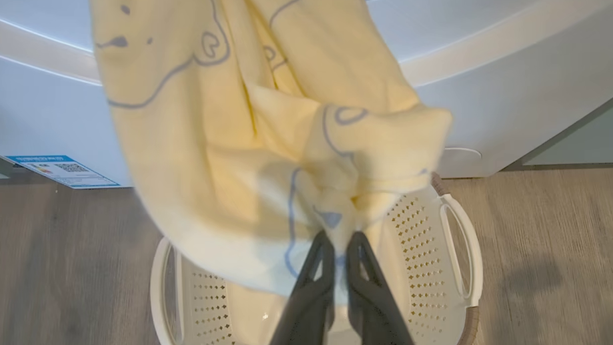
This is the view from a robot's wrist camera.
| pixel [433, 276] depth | 35cm |
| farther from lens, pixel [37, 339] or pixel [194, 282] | pixel [37, 339] |
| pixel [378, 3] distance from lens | 19cm |
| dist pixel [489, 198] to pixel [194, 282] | 44cm |
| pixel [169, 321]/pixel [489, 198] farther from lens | pixel [489, 198] |
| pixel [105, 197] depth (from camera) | 52cm |
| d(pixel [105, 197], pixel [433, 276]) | 48cm |
